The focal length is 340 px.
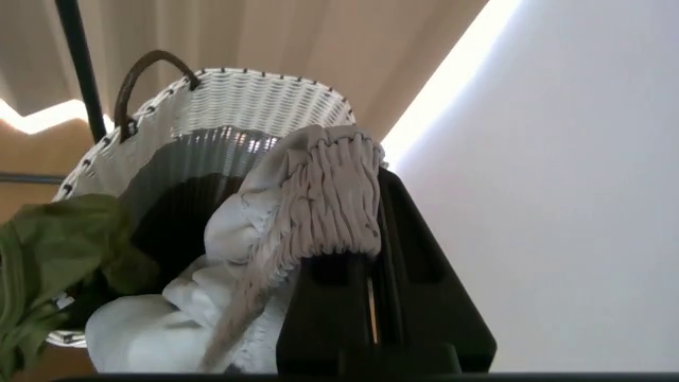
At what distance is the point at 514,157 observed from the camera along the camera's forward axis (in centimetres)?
69.4

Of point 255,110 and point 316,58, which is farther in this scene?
point 316,58

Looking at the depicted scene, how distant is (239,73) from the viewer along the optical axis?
60.5 centimetres

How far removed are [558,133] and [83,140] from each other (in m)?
1.029

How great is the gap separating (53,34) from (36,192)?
1.081ft

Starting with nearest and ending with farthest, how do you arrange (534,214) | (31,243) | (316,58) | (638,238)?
1. (31,243)
2. (638,238)
3. (534,214)
4. (316,58)

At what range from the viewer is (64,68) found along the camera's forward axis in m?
0.751

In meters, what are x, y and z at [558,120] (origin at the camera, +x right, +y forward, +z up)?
(0.393, 0.616, 0.131)

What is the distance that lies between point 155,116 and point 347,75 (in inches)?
22.48

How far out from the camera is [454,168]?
83.7 cm

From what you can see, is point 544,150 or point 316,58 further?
point 316,58

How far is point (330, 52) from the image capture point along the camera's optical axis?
34.63 inches

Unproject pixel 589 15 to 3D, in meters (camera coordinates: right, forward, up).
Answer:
(0.418, 0.572, 0.298)

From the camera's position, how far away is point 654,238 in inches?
19.19

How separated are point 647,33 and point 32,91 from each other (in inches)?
47.09

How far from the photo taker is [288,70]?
2.927ft

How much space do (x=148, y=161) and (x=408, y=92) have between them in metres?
0.676

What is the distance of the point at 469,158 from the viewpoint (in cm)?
79.6

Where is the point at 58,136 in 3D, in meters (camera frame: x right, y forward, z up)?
(-0.661, 0.803, 0.135)

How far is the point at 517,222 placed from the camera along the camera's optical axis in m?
0.678

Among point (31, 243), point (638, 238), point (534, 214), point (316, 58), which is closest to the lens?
point (31, 243)

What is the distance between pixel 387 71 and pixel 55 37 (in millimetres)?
765
